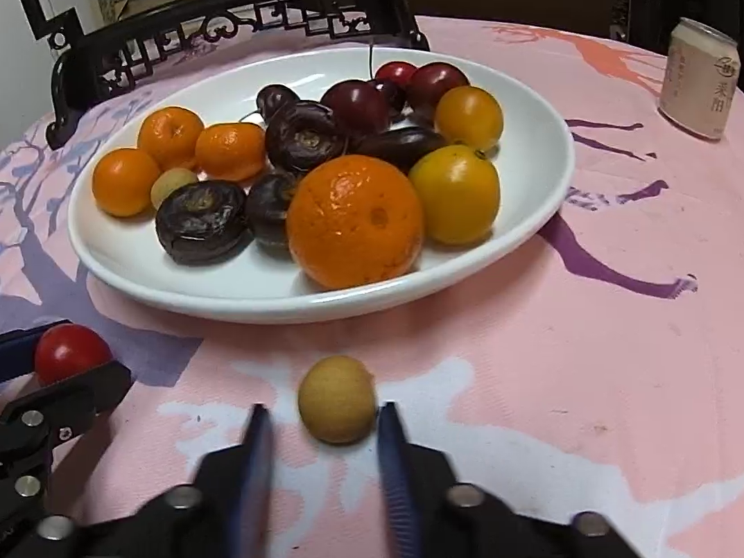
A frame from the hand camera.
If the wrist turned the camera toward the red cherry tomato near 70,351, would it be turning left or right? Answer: Left
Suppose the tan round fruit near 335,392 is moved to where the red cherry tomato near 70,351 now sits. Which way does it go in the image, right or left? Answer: Left
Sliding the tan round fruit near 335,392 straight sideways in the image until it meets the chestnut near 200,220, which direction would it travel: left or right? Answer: Left
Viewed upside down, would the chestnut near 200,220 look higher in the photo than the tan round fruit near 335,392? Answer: No
